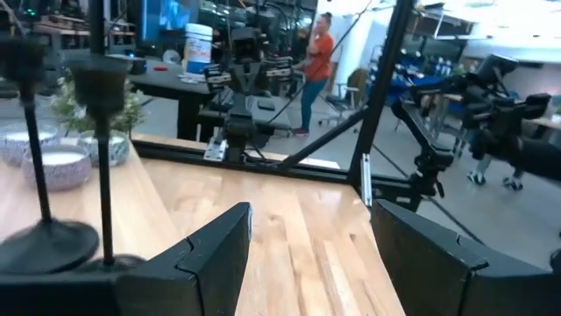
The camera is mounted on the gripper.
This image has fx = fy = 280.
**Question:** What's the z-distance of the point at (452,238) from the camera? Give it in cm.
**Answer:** 7cm

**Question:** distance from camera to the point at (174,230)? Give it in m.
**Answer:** 0.29m

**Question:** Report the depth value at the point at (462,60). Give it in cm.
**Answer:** 478cm

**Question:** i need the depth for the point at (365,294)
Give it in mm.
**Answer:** 459mm

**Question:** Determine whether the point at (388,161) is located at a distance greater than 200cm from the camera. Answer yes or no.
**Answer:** Yes

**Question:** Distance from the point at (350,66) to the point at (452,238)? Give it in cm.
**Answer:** 513cm

